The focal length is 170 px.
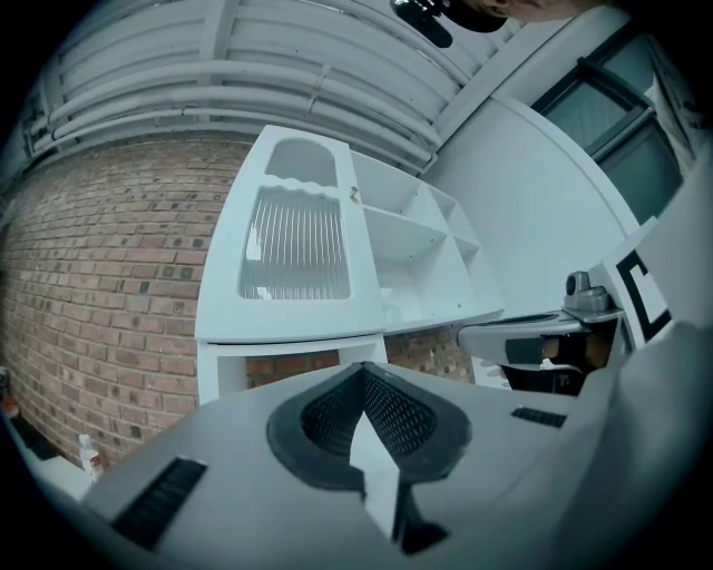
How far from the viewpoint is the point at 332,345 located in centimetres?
25.4

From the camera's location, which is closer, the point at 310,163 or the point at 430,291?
the point at 310,163

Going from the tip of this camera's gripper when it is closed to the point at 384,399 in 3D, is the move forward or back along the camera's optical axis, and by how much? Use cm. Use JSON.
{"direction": "back", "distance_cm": 2.8}

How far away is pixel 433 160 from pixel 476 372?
5.039 feet

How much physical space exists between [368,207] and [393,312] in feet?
0.922

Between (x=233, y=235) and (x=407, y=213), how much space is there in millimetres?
757

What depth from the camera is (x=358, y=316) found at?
279 millimetres

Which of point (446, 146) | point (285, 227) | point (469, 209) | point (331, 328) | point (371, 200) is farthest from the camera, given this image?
point (446, 146)

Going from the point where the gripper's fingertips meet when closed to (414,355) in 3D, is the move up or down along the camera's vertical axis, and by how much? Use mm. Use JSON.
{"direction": "down", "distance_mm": 258}

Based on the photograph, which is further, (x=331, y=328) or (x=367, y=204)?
(x=367, y=204)

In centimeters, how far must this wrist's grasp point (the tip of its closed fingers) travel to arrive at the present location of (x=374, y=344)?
19.1

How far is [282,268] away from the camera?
0.261 meters

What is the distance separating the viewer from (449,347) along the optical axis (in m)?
0.778

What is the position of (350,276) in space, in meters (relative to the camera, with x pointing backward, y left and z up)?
(-0.303, 0.015, 0.012)

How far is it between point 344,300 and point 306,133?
580 millimetres

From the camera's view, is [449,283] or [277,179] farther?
[449,283]

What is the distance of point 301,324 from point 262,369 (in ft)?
0.977

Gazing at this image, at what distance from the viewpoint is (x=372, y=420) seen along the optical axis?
90 mm

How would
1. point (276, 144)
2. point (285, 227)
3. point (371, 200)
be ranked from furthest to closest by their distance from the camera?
point (371, 200) → point (276, 144) → point (285, 227)

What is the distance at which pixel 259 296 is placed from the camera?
228mm

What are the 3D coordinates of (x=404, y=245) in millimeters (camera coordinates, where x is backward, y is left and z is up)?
(-619, -175, 143)

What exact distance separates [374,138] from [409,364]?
1.408 metres

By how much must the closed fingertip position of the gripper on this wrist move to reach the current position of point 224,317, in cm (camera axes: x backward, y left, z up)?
(-8.0, 18.9, 0.6)

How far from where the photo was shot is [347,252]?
1.056ft

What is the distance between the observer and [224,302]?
0.644 ft

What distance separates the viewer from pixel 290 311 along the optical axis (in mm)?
235

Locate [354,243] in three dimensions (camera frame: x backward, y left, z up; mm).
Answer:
(-337, 8, 81)
